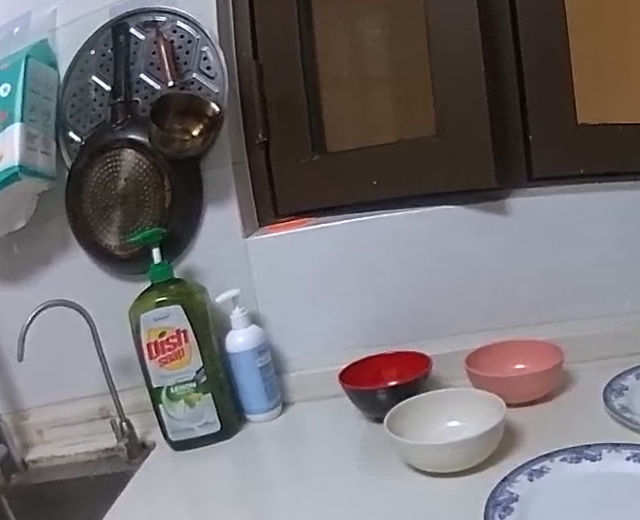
(1) What is the distance between the camera and the spot at x=158, y=216? Tell me briefly.
Solution: Its depth is about 30 inches.
(2) What is the distance between the camera and the spot at x=548, y=515? Tell me briefly.
Solution: Its depth is about 17 inches.
(3) What is the distance between the camera and the spot at x=491, y=272? Tell me briefly.
Solution: Its depth is about 30 inches.
(4) What is the distance between the camera and the spot at x=396, y=414? Tell me briefly.
Solution: Its depth is about 23 inches.
(5) What is the distance between the camera and the spot at x=169, y=9? Tell me briefly.
Solution: Its depth is about 29 inches.
